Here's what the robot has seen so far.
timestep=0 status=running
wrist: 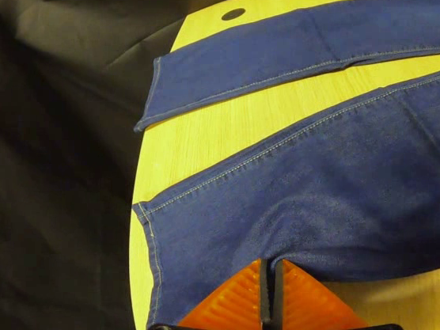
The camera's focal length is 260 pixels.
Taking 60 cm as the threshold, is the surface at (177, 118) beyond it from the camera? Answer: No.
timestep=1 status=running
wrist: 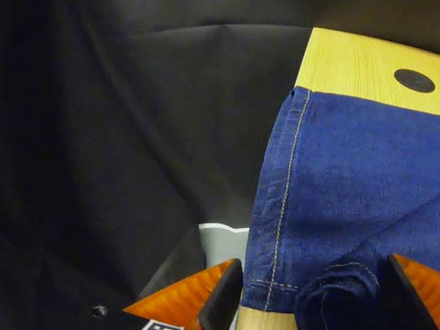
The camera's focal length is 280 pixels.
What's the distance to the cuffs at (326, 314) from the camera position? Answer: 11.0 cm.
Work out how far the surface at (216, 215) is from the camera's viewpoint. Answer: 85.7 cm.
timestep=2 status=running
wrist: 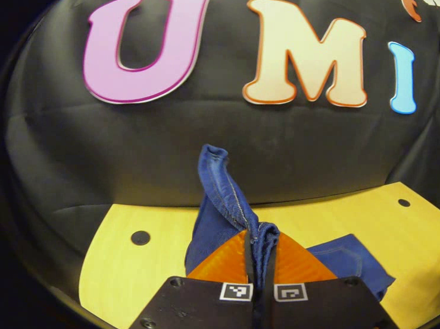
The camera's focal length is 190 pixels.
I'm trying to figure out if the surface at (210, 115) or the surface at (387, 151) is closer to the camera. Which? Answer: The surface at (210, 115).
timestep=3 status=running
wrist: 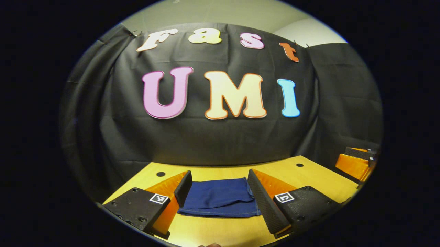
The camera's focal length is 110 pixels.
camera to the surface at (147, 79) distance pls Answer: 47.1 cm.
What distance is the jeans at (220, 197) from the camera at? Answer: 30.7 cm.
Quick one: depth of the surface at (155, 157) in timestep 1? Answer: 62.9 cm.
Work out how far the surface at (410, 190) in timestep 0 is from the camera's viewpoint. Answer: 14.0 cm.
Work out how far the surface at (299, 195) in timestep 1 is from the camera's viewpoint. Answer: 16.3 cm.
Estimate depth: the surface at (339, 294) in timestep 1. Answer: 11.4 cm.
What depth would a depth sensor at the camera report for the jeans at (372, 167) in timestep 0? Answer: 16.3 cm.
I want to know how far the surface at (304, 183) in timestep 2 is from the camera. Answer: 48.3 cm.
